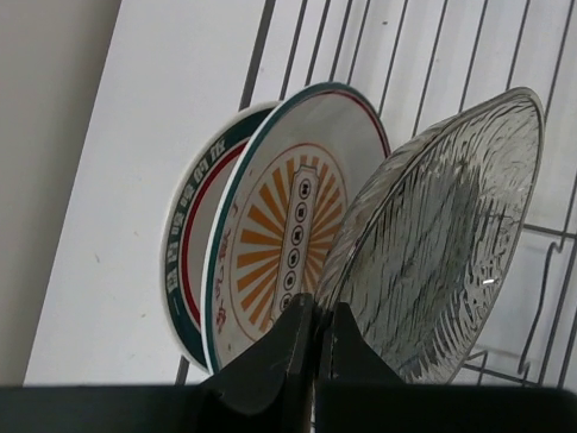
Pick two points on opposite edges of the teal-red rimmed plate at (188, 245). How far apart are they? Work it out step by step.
Real span ≈ 11.8 cm
Opposite edges: (175, 334), (233, 117)
Apparent span = √((233 - 175)² + (334 - 117)²) = 225 px
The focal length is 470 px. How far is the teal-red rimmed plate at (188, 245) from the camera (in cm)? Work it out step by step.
Depth = focal length · real span / apparent span = 470 · 11.8 / 225 = 24.6 cm
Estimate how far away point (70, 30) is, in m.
0.43
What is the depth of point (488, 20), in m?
0.37
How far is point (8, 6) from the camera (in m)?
0.37
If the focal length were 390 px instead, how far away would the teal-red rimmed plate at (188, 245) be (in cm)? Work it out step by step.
Depth = focal length · real span / apparent span = 390 · 11.8 / 225 = 20.5 cm
